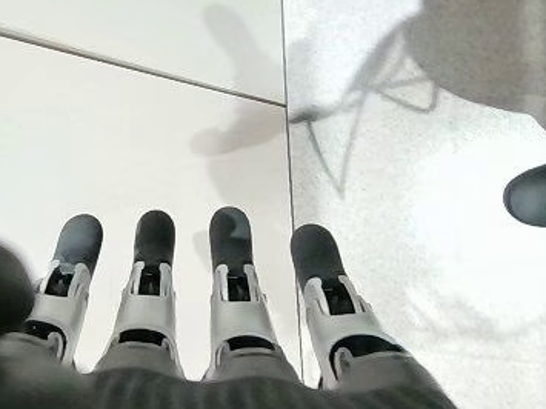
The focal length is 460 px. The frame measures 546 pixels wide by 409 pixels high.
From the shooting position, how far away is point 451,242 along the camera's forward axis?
57.9cm

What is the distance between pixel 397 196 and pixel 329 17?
22.9 centimetres

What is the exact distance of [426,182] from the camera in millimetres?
582

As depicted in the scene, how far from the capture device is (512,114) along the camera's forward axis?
1.837ft

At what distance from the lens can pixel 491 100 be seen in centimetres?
56.3

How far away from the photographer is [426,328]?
1.932 ft

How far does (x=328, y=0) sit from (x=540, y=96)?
0.812 feet

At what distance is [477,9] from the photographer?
0.562 meters

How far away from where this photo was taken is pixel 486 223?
1.874 feet

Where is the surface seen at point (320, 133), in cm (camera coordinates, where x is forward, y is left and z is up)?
(60.7, -5.5, 8.8)

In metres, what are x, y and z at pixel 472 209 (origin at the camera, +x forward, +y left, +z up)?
(0.573, -0.211, -0.008)

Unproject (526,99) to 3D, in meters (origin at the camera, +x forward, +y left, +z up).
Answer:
(0.557, -0.252, 0.107)

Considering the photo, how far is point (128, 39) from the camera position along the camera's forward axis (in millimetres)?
303

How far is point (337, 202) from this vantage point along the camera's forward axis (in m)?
0.605

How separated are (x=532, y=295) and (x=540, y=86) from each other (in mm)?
218
